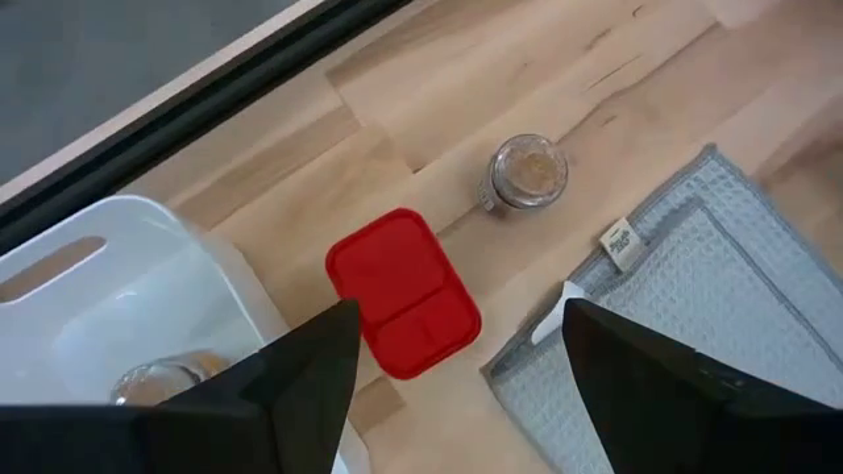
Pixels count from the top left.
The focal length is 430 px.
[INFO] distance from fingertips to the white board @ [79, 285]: 9 in
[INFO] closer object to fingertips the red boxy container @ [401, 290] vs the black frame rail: the red boxy container
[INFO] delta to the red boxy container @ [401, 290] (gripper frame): left 1 in, down 1 in and forward 3 in
